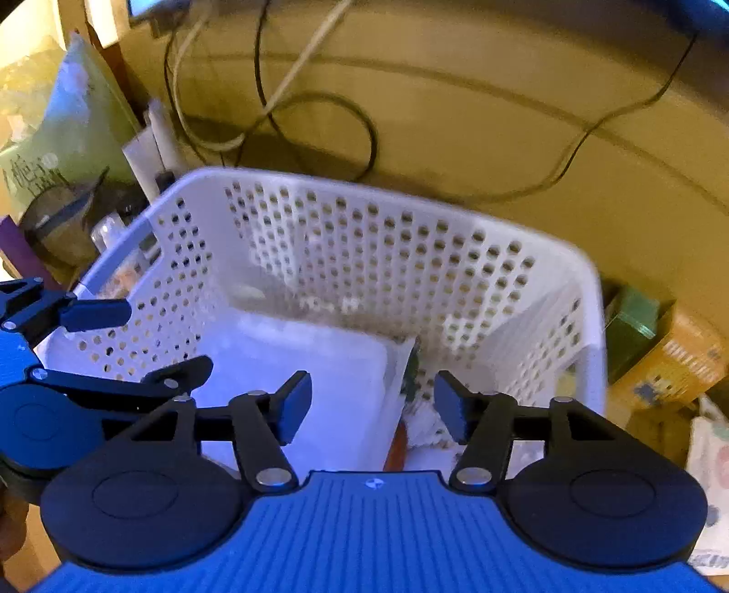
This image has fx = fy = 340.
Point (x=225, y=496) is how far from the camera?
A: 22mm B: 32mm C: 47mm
C
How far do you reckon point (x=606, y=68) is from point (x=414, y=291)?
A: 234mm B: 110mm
A
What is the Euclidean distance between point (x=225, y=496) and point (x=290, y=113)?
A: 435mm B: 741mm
A
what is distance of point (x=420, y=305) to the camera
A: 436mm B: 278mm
B
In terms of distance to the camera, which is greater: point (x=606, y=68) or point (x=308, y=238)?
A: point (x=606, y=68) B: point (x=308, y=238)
B
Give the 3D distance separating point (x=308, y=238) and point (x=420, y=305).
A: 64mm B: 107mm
B
